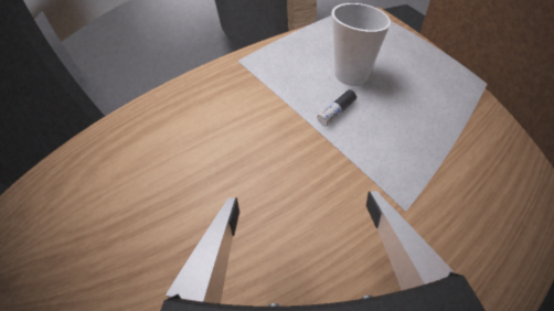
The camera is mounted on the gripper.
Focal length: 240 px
To aim the arm at the spot at (x=382, y=257), jog it 88 millimeters to the right and 97 millimeters down.
To line up with the spot at (x=544, y=183), the gripper must shift right.
The axial distance from the jaws to the cup is 160 millimeters.
